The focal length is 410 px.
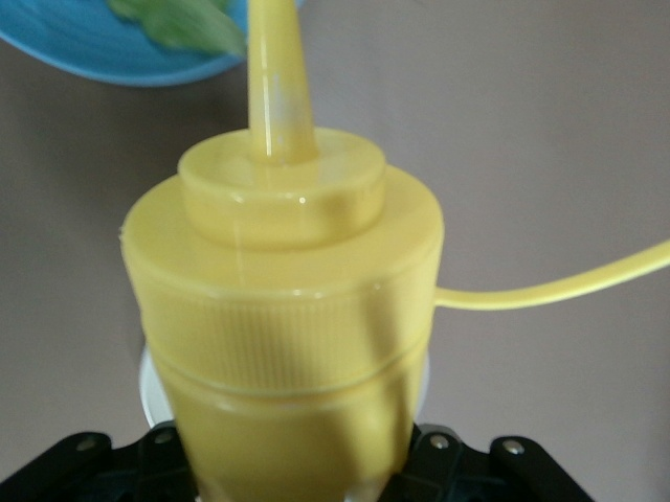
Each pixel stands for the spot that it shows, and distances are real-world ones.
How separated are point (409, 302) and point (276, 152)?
204mm

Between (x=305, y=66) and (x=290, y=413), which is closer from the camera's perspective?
(x=290, y=413)

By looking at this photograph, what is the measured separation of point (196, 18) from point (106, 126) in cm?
8.8

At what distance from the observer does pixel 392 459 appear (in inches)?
3.96

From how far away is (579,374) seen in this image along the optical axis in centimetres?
37.7

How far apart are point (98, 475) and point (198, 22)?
0.626 feet

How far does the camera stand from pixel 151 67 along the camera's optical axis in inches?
8.27

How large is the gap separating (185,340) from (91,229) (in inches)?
8.72

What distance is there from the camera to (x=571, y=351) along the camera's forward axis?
0.365 metres

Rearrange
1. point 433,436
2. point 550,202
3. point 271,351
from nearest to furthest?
point 271,351
point 433,436
point 550,202

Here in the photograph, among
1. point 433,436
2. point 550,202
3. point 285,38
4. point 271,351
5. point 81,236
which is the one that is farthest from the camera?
point 550,202

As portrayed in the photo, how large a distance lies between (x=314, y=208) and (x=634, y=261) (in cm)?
36.0

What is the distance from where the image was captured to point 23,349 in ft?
0.889

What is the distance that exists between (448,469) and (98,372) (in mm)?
274

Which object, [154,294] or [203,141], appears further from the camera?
[203,141]

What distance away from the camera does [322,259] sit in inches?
3.34

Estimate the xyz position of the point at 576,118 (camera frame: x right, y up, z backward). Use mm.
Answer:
(171, 96, -288)

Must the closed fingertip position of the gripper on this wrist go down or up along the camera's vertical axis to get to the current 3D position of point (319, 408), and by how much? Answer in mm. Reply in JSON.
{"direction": "up", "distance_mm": 29}

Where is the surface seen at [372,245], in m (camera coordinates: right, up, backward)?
(0.008, 0.002, -0.098)

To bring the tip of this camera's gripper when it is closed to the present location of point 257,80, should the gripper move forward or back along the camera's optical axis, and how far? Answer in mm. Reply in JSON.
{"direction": "forward", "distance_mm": 59}

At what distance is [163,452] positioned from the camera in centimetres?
10.8

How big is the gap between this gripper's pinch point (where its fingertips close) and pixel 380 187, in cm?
13.6

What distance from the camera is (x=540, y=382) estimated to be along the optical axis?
1.215 feet

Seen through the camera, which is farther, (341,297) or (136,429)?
(136,429)

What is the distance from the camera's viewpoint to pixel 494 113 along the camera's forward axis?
27.5 cm

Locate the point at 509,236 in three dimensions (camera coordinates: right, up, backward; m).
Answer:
(0.132, 0.012, -0.311)

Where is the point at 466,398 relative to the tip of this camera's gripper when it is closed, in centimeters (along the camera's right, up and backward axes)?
(12.6, -7.1, -19.6)
